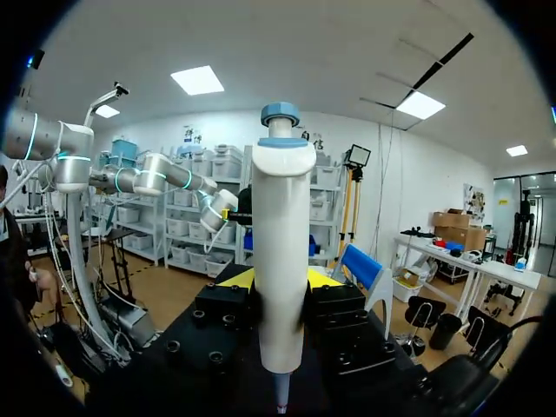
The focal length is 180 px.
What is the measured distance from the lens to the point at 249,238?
215.8 cm

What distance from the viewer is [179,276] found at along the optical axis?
2.09 metres

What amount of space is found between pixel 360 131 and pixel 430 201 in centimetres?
187.8

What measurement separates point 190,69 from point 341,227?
2.64 m

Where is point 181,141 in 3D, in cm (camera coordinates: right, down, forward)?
(-178.0, -109.5, 276.5)

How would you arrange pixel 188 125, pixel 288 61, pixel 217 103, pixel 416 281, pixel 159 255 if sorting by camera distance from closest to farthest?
pixel 288 61 → pixel 416 281 → pixel 159 255 → pixel 217 103 → pixel 188 125

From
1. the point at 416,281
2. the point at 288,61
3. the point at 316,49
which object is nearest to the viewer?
the point at 316,49

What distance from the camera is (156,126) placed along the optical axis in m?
2.79

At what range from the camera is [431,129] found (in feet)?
7.33

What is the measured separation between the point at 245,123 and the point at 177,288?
2587 millimetres

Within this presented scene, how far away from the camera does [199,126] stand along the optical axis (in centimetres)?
275.8

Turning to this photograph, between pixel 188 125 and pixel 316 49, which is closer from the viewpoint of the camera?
pixel 316 49

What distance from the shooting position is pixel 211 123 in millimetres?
2751

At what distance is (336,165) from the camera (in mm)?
2615

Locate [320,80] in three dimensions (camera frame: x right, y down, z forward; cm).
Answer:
(46.3, -148.5, 182.7)

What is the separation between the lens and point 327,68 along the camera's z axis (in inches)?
61.62

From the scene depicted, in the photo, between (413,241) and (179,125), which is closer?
(413,241)

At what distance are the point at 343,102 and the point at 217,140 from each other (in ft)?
6.70

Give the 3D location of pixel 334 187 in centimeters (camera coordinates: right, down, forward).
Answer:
(62.4, -19.0, 213.0)

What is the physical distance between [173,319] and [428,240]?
2.96 m

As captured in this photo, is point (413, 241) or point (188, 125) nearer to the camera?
point (413, 241)

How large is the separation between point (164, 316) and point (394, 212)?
341.5cm

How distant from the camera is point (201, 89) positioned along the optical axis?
6.736 ft
